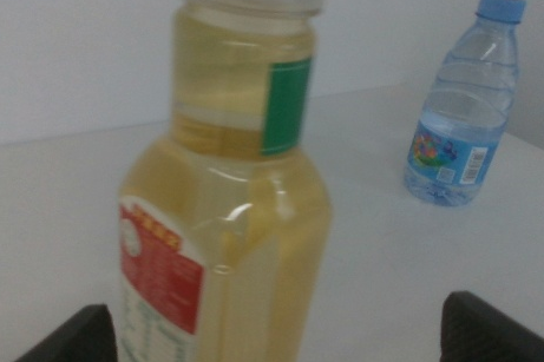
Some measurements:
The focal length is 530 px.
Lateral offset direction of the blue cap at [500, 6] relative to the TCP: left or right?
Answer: Easy: right.
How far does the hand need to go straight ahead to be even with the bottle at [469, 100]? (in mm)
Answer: Around 293 mm forward.
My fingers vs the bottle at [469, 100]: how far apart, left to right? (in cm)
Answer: My estimate is 14.7 cm to the right.
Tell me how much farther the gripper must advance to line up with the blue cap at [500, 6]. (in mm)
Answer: Around 303 mm to go.
